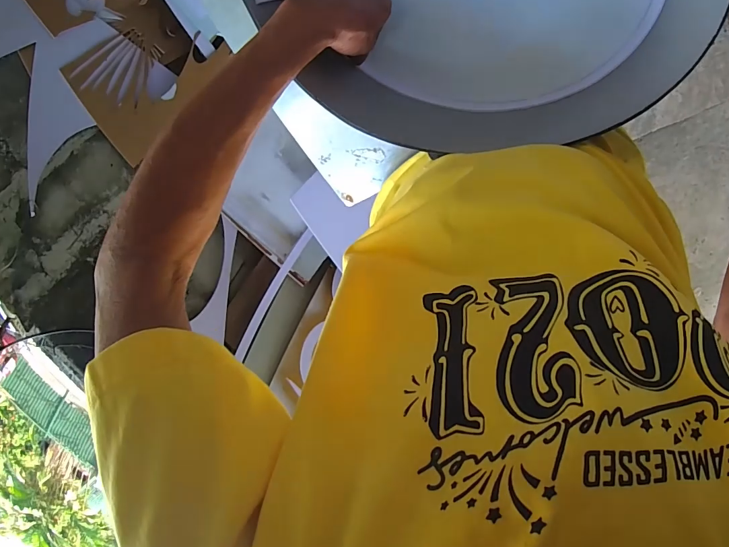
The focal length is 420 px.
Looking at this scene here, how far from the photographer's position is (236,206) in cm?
124.5

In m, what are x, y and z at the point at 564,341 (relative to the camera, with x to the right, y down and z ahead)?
(0.101, 0.037, 0.194)

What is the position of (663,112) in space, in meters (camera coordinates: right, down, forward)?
(0.945, -0.517, 1.001)

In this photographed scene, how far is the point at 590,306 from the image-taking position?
21.1 centimetres

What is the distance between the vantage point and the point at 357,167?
21.55 inches

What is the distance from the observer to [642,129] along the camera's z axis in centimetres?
106.3

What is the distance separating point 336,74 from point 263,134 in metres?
0.866

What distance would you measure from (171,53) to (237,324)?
88.8 centimetres

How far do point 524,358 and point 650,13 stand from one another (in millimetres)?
427

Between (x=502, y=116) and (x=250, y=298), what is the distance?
0.921m

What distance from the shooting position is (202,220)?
0.875 ft

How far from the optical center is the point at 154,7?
108.9cm

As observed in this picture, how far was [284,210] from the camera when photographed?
1.244m

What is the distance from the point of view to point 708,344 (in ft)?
0.523

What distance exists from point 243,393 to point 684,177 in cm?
154.3

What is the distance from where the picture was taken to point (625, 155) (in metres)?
0.336

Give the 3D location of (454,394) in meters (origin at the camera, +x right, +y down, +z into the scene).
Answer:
(0.042, 0.060, 0.193)
